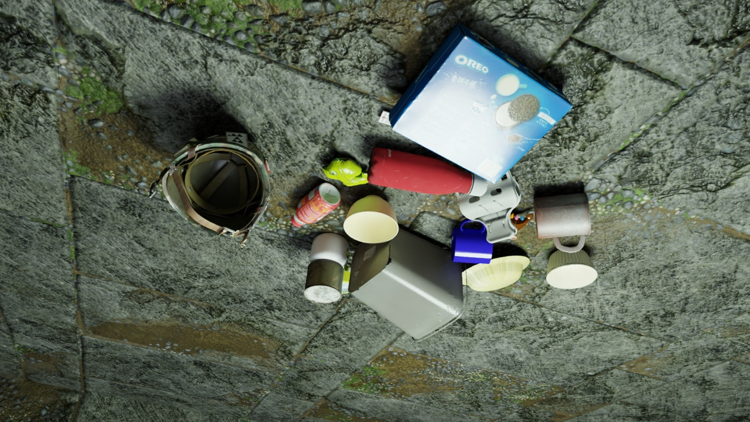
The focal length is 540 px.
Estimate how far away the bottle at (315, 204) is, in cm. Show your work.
Edges: (291, 223), (337, 189)
Actual size ≈ 12.5 cm
Size in the image = √((337 − 291)² + (223 − 189)²) = 57 px
Depth = focal length × actual size / size in the image = 540 × 12.5 / 57 = 118.4 cm
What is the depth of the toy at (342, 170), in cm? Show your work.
Edges: (328, 164), (368, 182)
Actual size ≈ 8.9 cm
Size in the image = √((368 − 328)² + (182 − 164)²) = 44 px
Depth = focal length × actual size / size in the image = 540 × 8.9 / 44 = 109.2 cm
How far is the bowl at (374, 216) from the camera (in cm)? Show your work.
Edges: (343, 224), (398, 224)
Actual size ≈ 12.0 cm
Size in the image = 398 − 343 = 55 px
Depth = focal length × actual size / size in the image = 540 × 12.0 / 55 = 117.8 cm
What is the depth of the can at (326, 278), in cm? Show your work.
Edges: (323, 259), (323, 303)
Actual size ≈ 10.6 cm
Size in the image = 303 − 259 = 44 px
Depth = focal length × actual size / size in the image = 540 × 10.6 / 44 = 130.1 cm
